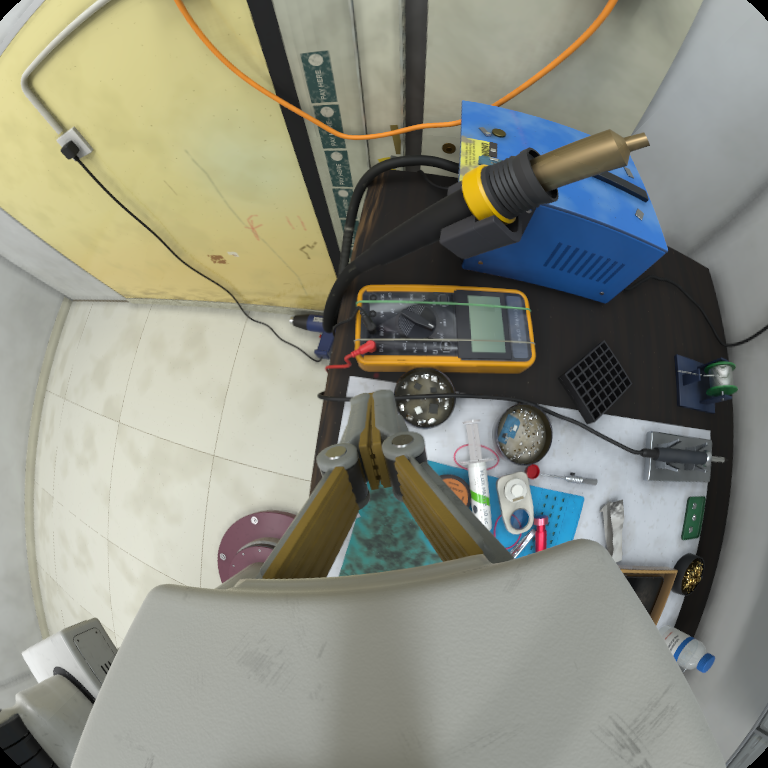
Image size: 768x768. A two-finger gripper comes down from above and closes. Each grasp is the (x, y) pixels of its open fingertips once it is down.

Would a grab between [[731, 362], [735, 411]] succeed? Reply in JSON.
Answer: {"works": false, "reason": "misses"}

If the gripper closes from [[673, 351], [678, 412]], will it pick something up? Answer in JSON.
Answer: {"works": false, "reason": "slips"}

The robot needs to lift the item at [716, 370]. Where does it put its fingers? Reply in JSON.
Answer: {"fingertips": [[711, 353], [716, 406]]}

